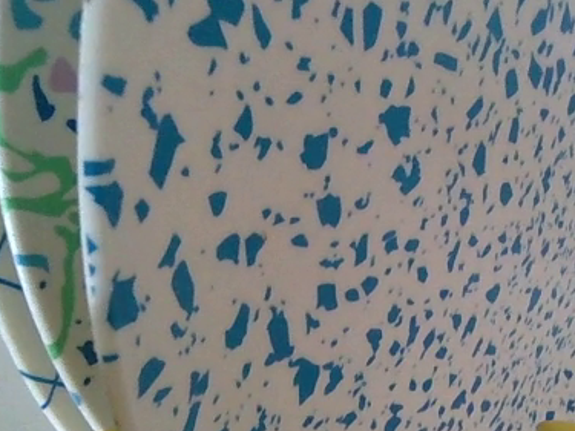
Need depth of the point at (62,95) from the camera. Roughly is fine. Spell it out.
Answer:
Nine centimetres.
What's the length of the vector from the point at (124,200) to the point at (62,95)? Roughly is fine. Spell it out.
Answer:
Three centimetres.
Is the point at (57,382) at less than 20 centimetres from the camera? True or false?
Answer:
True.
Tell me how far into the scene the point at (19,60) sits, measured from the camera. Roughly is fine. Spell it out.
Answer:
Eight centimetres.
I want to know how far the point at (172,310) is from the camera. Roughly is fine. Spell it out.
Answer:
Seven centimetres.
the depth at the point at (124,200)? Roughly is fine. Spell it out.
Answer:
Seven centimetres.
camera to the point at (63,26) distance pls
Roughly is fine. Spell it out.
Answer:
Eight centimetres.
